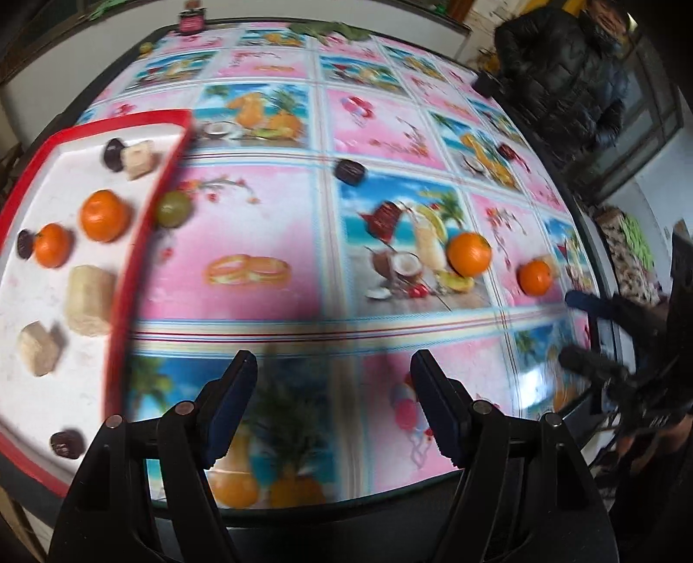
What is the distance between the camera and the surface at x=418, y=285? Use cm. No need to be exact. 19 centimetres.
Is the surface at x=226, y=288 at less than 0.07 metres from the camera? No.
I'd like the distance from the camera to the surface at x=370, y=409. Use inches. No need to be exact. 6 inches from the camera.
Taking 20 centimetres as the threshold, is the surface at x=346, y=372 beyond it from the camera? No.
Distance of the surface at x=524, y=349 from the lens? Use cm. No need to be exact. Estimated at 19 centimetres.
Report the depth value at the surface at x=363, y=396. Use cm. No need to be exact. 15 centimetres, roughly.
